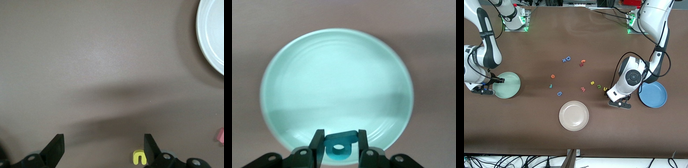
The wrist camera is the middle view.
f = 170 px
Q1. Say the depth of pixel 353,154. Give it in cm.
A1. approx. 26.7 centimeters

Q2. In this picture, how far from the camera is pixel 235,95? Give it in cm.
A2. approx. 25.5 centimeters

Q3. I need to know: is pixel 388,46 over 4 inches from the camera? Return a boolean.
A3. true

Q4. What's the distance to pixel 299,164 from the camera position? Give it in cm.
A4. approx. 10.8 centimeters

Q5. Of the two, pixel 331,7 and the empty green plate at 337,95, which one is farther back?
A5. the empty green plate at 337,95

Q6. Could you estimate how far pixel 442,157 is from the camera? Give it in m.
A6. approx. 0.282 meters

